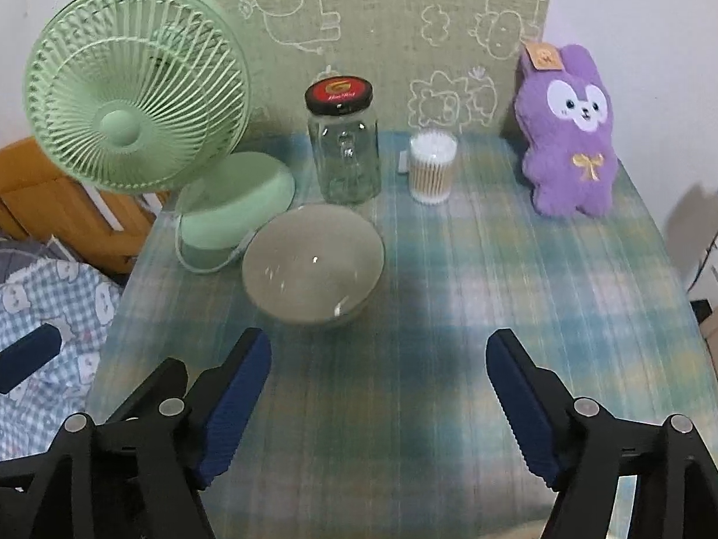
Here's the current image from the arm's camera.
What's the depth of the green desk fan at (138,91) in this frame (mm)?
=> 203mm
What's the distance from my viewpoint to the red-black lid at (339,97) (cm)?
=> 34.1cm
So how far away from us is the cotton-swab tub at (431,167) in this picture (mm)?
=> 389mm
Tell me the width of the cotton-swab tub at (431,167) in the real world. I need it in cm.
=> 4.8cm
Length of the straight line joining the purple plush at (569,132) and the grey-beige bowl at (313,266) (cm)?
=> 32.4cm
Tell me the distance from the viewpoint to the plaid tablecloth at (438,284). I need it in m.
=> 0.361m
